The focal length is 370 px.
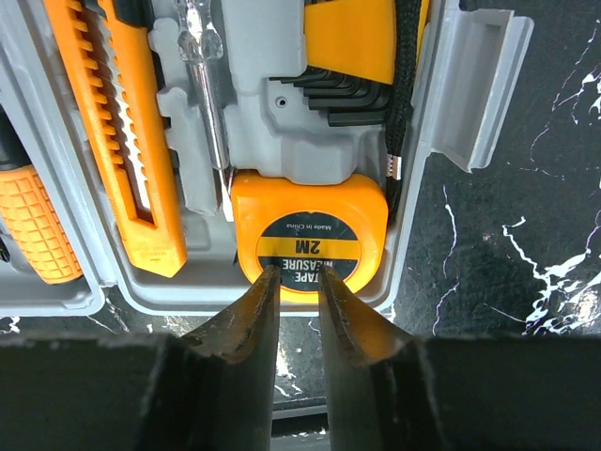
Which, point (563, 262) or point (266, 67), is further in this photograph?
point (563, 262)

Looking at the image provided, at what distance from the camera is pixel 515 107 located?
13.9 cm

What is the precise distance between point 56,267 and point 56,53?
8.2 cm

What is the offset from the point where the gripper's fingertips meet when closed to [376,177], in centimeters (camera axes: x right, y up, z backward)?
(3.2, 4.1, -0.5)

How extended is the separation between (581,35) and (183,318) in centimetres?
21.3

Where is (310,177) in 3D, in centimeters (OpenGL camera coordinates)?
(0.2, 2.0, -13.7)

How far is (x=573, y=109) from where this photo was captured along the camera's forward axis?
0.458 ft

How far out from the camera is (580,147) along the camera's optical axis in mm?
149

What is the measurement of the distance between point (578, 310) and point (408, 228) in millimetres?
135

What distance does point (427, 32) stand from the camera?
11.2 cm

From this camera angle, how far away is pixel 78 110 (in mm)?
122

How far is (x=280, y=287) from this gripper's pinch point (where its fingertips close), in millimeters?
10

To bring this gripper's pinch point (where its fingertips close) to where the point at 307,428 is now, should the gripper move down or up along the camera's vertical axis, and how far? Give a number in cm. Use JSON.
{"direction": "down", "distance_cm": 13.0}

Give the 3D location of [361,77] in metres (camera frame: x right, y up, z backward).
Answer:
(0.019, 0.052, -0.125)

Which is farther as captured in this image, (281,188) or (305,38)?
(281,188)

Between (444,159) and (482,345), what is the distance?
5.11 inches

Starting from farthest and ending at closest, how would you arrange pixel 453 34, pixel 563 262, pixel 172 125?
pixel 563 262 → pixel 172 125 → pixel 453 34

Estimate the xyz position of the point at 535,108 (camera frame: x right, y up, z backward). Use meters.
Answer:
(0.089, 0.046, -0.139)

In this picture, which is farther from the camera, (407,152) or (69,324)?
(69,324)

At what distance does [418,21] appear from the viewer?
0.354 ft

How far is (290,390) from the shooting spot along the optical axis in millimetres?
245

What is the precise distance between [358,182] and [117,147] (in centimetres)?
8.7

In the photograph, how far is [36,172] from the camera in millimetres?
132

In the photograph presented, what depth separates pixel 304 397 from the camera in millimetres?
250

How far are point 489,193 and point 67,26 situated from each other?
0.541 feet

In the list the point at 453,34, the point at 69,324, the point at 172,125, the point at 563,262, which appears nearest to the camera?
the point at 453,34

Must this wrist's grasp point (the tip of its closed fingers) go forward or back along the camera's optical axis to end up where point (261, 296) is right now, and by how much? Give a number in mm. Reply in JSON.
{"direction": "back", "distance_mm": 40}
